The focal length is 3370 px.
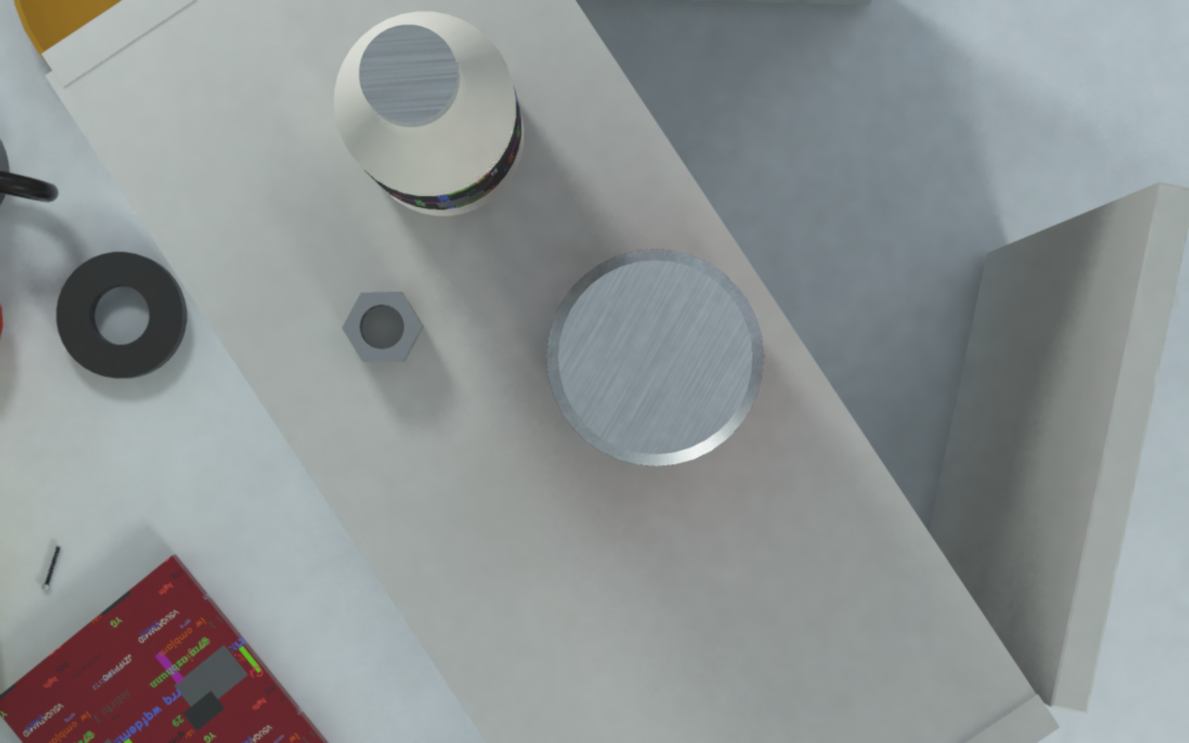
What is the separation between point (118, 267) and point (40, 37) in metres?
0.129

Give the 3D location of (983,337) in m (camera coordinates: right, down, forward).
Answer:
(0.202, -0.018, 1.752)

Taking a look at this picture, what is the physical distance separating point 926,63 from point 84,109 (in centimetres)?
68.1

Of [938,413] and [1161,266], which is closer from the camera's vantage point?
[1161,266]

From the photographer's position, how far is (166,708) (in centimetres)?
180.6

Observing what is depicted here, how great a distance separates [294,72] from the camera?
1.257 metres

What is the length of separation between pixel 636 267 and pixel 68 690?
0.752m

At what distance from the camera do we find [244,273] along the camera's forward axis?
1.257 m

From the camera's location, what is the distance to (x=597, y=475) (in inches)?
49.42

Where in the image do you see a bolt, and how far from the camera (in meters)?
[51, 569], 1.820 meters

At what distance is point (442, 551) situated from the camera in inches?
49.42

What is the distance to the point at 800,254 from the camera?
5.987ft

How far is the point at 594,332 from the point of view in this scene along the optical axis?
3.760 ft

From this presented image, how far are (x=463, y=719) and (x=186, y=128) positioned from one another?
2.083 ft

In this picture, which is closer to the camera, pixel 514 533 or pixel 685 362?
pixel 685 362

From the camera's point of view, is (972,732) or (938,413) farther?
(938,413)

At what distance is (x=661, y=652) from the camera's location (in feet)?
4.116

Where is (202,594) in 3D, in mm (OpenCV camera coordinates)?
(-210, 120, 1808)
